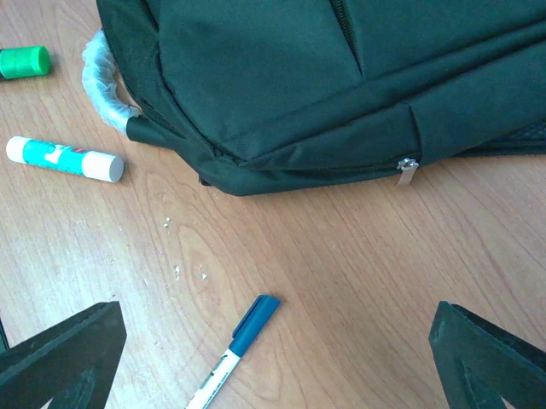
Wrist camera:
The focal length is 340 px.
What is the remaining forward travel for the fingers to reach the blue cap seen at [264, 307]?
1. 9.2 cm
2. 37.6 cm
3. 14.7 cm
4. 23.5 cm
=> 1
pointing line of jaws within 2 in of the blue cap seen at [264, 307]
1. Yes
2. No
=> 2
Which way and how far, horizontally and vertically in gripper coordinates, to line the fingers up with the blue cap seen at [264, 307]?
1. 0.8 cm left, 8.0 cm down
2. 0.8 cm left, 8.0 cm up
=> 1
